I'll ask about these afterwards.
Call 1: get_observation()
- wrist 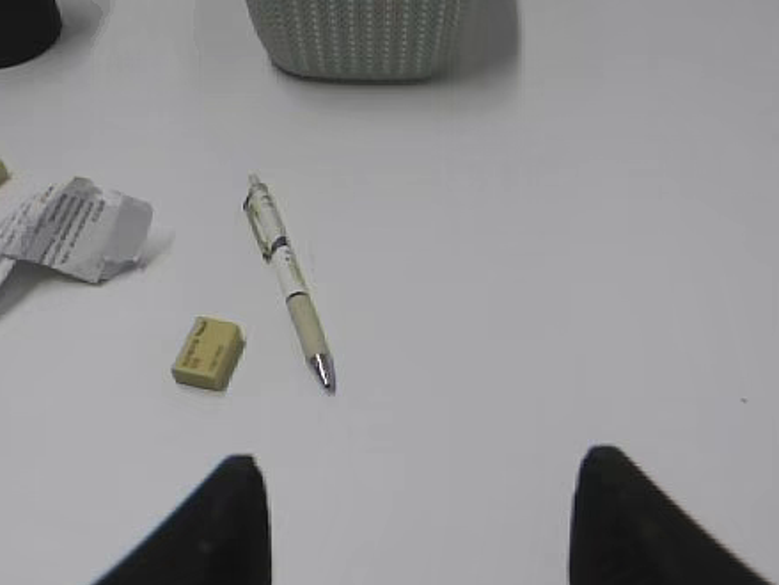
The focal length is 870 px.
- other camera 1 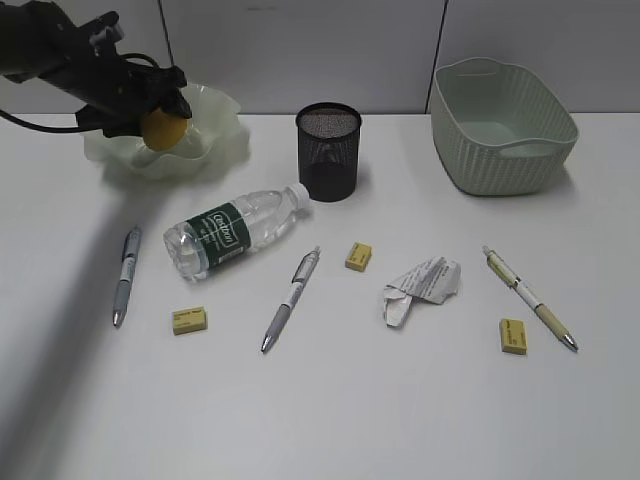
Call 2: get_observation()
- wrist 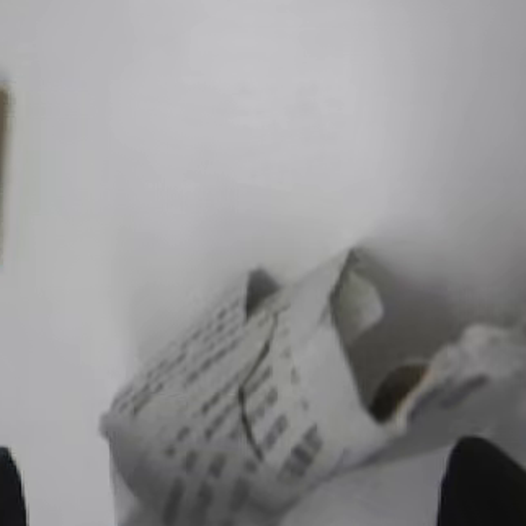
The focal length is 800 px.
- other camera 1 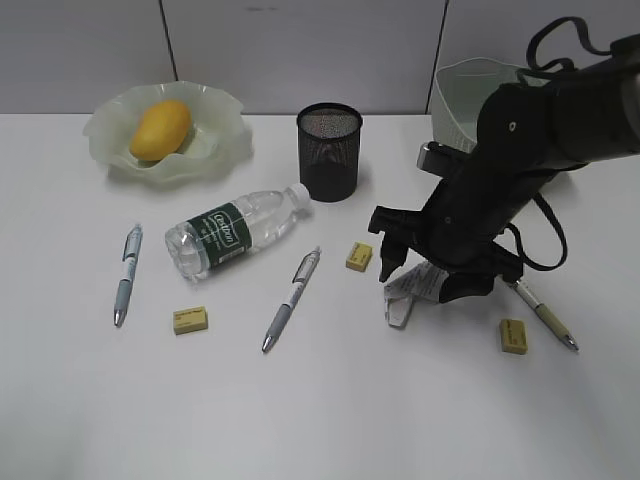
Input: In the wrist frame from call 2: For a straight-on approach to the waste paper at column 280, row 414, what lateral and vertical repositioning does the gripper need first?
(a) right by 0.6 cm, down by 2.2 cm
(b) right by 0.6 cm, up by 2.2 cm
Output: (b)
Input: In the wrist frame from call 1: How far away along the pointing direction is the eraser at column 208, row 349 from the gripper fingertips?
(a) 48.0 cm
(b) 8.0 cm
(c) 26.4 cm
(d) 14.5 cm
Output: (c)
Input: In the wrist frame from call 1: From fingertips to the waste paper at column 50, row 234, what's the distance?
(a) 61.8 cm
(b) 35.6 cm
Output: (b)
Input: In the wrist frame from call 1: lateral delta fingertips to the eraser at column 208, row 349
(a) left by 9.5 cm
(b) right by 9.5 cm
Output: (a)
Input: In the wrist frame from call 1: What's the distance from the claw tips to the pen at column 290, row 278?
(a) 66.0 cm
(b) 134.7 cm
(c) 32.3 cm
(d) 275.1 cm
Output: (c)
